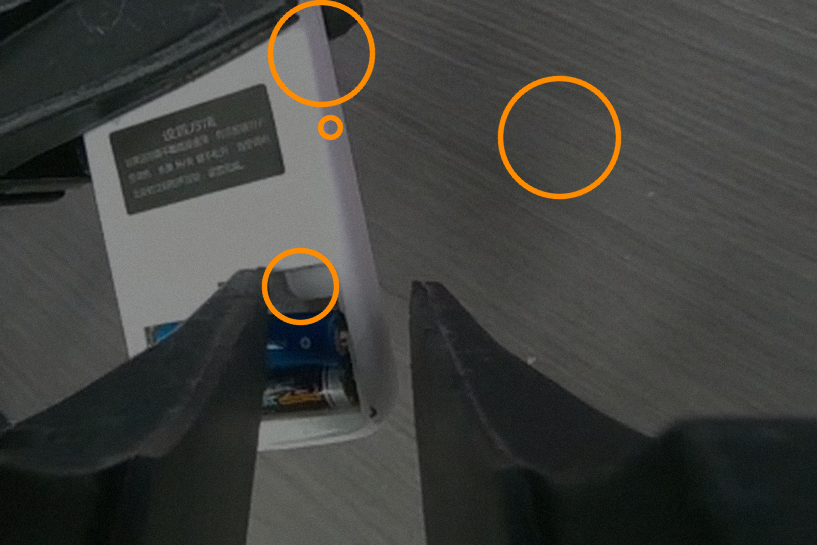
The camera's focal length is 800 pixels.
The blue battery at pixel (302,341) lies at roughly 5.7 inches from the camera.
